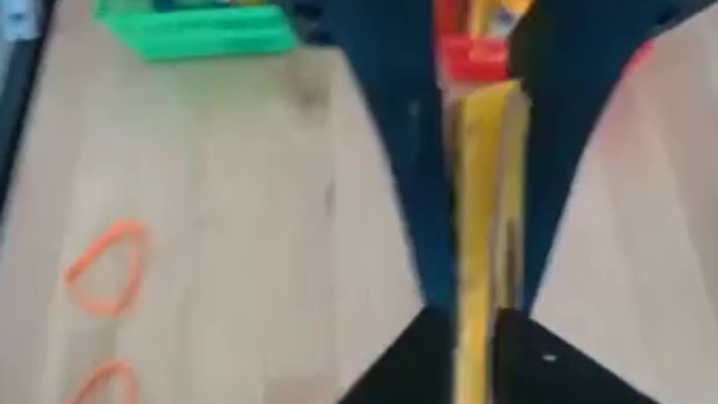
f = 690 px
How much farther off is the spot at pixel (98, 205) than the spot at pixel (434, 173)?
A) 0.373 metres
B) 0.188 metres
A) 0.373 metres
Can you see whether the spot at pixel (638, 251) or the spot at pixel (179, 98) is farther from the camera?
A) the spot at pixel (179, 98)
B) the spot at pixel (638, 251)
A) the spot at pixel (179, 98)
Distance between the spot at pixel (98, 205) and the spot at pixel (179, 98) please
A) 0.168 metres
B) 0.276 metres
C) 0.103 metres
C) 0.103 metres
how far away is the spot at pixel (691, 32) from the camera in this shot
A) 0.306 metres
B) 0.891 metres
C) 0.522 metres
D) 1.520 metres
C) 0.522 metres
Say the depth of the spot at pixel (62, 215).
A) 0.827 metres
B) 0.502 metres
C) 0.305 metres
B) 0.502 metres
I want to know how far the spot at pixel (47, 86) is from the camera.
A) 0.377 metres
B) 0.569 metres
B) 0.569 metres
